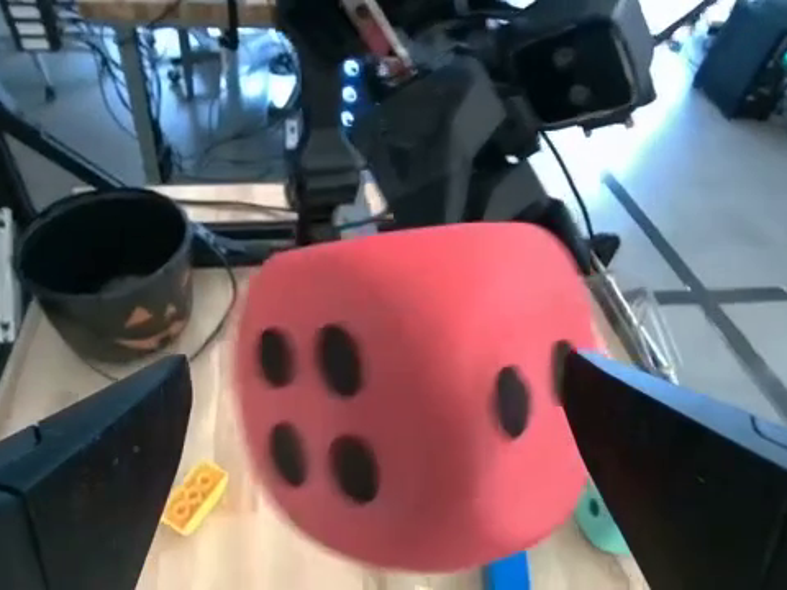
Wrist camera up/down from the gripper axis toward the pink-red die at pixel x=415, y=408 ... down
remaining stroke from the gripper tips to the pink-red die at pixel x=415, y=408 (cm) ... 0.6
